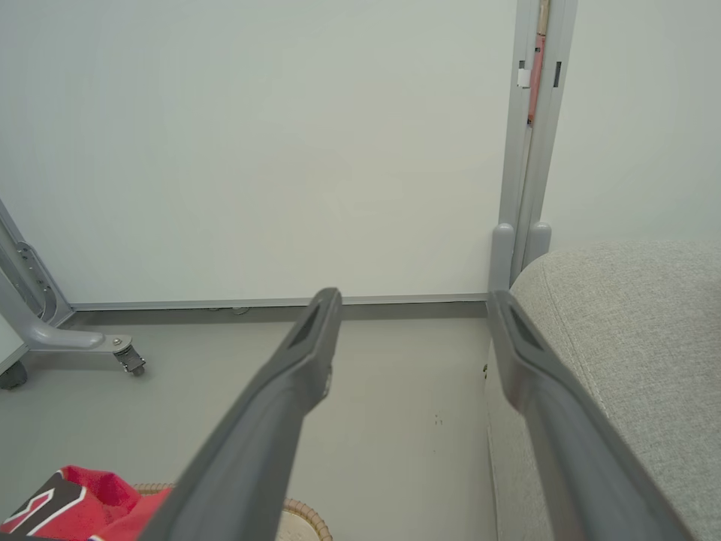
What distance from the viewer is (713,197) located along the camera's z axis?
1.882ft

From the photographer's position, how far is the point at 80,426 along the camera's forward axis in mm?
690

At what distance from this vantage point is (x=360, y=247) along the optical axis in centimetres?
72.2

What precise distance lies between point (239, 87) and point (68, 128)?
1.046ft

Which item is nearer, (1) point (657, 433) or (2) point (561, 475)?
(2) point (561, 475)

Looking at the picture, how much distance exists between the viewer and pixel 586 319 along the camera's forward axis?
282 mm

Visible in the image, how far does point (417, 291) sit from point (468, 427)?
0.934 ft

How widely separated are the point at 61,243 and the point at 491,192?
0.856 meters

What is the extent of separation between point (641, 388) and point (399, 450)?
0.418 metres

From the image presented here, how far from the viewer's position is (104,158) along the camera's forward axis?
0.684 m

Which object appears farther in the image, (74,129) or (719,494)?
(74,129)

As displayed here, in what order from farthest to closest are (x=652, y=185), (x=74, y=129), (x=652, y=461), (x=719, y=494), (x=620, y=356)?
1. (x=74, y=129)
2. (x=652, y=185)
3. (x=620, y=356)
4. (x=652, y=461)
5. (x=719, y=494)

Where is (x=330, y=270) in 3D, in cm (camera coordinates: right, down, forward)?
(-5.6, 0.2, 75.9)

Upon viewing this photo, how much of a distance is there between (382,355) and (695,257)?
53.8 centimetres

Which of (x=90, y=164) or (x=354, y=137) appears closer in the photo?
(x=354, y=137)

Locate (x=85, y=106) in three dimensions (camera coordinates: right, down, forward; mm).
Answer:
(-450, -271, 638)

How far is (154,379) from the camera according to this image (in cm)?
76.4

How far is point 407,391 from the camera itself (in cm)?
65.1

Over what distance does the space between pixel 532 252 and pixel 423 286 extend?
8.89 inches

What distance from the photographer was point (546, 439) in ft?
0.212

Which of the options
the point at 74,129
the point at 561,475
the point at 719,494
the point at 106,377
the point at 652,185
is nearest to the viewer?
the point at 561,475

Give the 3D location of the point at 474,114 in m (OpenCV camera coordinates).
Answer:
(0.183, -0.249, 0.569)

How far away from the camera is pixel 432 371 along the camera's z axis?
0.681 m
